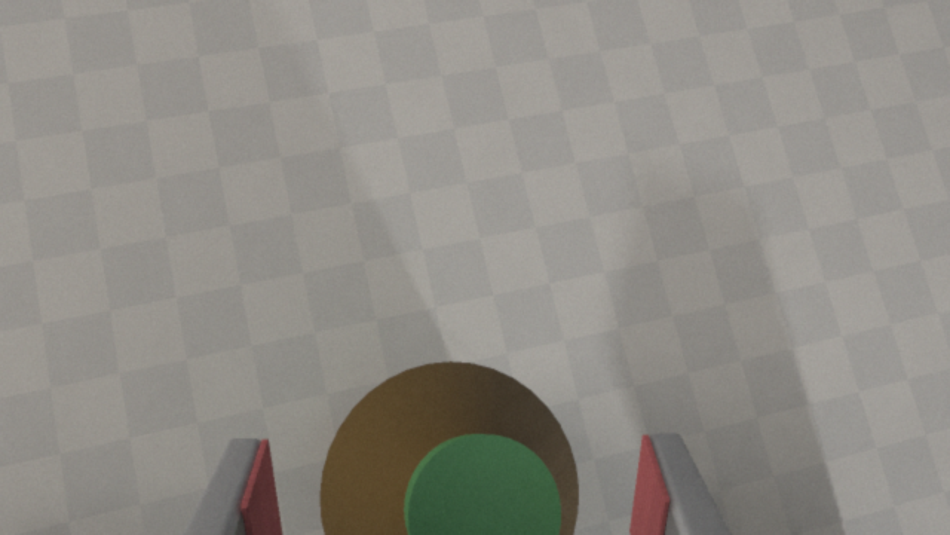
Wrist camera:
**Which way is the spot at pixel [250, 335] from the fingertips, left or right, and how far?**
Left by 8.5 cm

**Left or right: where is the spot at pixel [610, 146] relative to the jaws?**
Right

**Would lining up on the spot at pixel [621, 183] mean heading right?**
Yes

